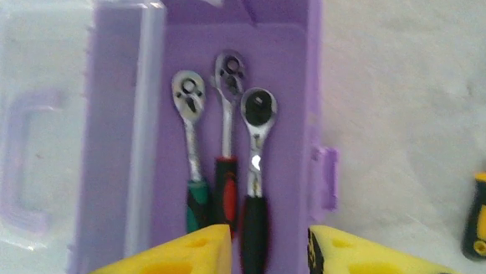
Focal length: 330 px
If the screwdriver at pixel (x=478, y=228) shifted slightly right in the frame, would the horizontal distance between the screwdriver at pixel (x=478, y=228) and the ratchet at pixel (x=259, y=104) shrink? no
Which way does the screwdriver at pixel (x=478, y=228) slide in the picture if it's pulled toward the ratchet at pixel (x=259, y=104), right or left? left
